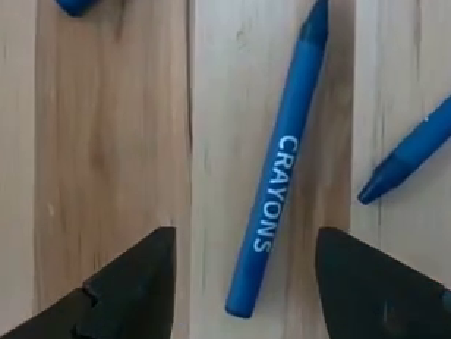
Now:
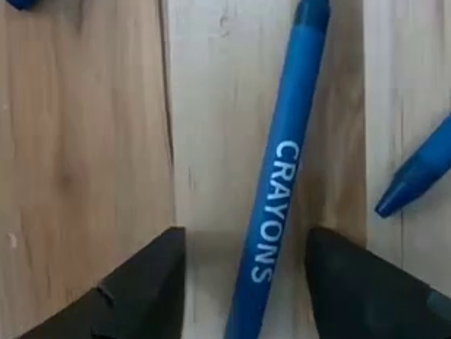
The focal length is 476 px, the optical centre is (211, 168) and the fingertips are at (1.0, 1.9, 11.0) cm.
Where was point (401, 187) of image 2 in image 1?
[380, 180]
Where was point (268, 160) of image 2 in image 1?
[272, 151]
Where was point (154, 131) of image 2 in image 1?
[177, 123]
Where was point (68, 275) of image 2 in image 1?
[96, 242]
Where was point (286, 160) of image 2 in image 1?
[286, 152]
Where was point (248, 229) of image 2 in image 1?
[252, 207]
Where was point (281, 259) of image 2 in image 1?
[279, 233]
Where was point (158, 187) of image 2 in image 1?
[178, 170]
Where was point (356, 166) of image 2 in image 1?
[344, 161]
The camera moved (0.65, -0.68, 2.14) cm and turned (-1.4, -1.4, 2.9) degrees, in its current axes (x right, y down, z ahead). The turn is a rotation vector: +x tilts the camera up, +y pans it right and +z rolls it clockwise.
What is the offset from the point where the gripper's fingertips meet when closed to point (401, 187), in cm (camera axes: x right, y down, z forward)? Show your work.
In image 1: (380, 180)
Lens distortion: small
Corrected for the turn = (380, 180) rotated by (1.4, 1.4, -2.9) degrees = (393, 159)
Shift in y = 159 - 187 = -28 px
Pixels from centre = 159 - 168 = -9 px
Depth = (focal length * move down - pixels from centre * move ahead) / shift = (476 * (-0.68) - (-9) * 2.14) / (-28) = (-323.68 - (-19.26)) / (-28) = -304.42 / (-28) = 10.9 cm
Right of the camera = (x - centre x) * depth / focal length = (401 - 211) * 10.9 / 476 = 4.4 cm
Down from the camera = (y - centre y) * depth / focal length = (187 - 168) * 10.9 / 476 = 0.4 cm
Offset = (right, down, depth) - fingertips = (4.4, 0.4, 10.9) - (1.0, 1.9, 11.0) = (3.4, -1.5, -0.1) cm
If I closed now, would that point be between the fingertips? maybe
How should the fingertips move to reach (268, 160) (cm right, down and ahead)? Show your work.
In image 1: (272, 151)
Lens distortion: small
Corrected for the turn = (272, 151) rotated by (1.4, 1.4, -2.9) degrees = (283, 136)
Shift in y = 136 - 160 = -24 px
Pixels from centre = 136 - 168 = -32 px
Depth = (focal length * move down - pixels from centre * move ahead) / shift = (476 * (-0.68) - (-32) * 2.14) / (-24) = (-323.68 - (-68.48)) / (-24) = -255.2 / (-24) = 10.6 cm
Right of the camera = (x - centre x) * depth / focal length = (268 - 211) * 10.6 / 476 = 1.3 cm
Down from the camera = (y - centre y) * depth / focal length = (160 - 168) * 10.6 / 476 = -0.2 cm
Offset = (right, down, depth) - fingertips = (1.3, -0.2, 10.6) - (1.0, 1.9, 11.0) = (0.3, -2.1, -0.4) cm
If I closed now, would that point be between the fingertips? no
